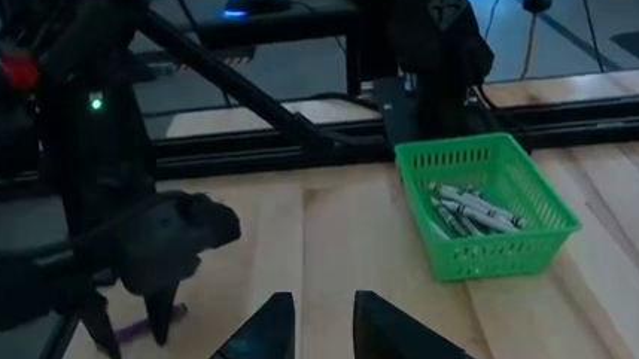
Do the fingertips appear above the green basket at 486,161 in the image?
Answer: no
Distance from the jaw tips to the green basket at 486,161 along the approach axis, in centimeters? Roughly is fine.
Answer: about 38 cm
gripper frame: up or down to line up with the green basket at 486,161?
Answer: down
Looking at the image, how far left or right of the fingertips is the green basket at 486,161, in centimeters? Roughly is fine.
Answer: 20 cm to the right
